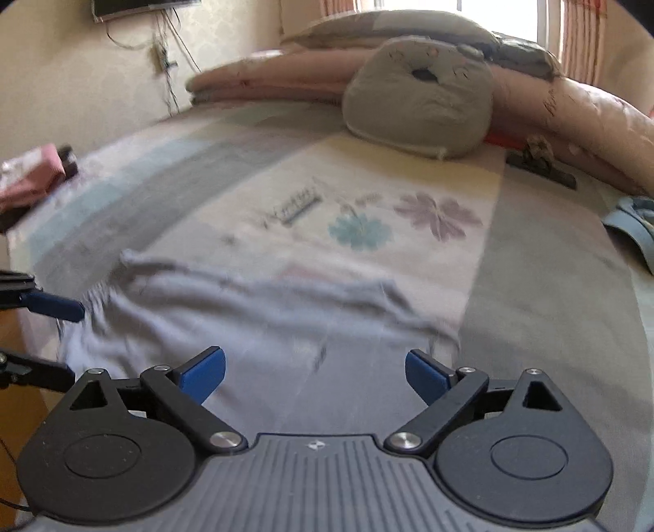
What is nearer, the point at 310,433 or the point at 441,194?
the point at 310,433

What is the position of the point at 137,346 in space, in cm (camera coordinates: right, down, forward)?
(-14.8, 5.4, 21.3)

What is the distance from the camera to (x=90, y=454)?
4.2 centimetres

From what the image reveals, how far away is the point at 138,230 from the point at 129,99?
5.108 feet

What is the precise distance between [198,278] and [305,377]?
13.8 centimetres

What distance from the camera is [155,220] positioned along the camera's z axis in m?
0.380

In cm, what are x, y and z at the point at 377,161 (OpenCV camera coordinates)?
(10.0, -20.0, 47.6)

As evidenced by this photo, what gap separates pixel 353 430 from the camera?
17.4 centimetres

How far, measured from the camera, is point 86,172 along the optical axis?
641 millimetres

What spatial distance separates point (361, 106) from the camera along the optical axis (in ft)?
1.777

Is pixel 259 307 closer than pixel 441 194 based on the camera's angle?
Yes

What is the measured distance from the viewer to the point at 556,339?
8.17 inches

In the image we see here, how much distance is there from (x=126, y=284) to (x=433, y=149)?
0.509 metres

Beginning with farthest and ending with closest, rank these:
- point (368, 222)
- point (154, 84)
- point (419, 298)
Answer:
point (154, 84) > point (368, 222) > point (419, 298)

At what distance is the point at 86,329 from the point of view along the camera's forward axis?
0.222 metres

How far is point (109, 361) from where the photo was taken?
0.673 ft

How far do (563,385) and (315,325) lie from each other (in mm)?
211

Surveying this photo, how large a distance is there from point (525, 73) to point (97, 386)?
2.870 ft

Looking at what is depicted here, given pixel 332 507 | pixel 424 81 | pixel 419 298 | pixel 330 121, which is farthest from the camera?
pixel 330 121

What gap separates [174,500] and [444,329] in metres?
0.224

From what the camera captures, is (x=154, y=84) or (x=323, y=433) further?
(x=154, y=84)

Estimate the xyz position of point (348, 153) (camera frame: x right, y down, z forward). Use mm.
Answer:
(54, -226, 505)

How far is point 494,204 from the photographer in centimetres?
37.1
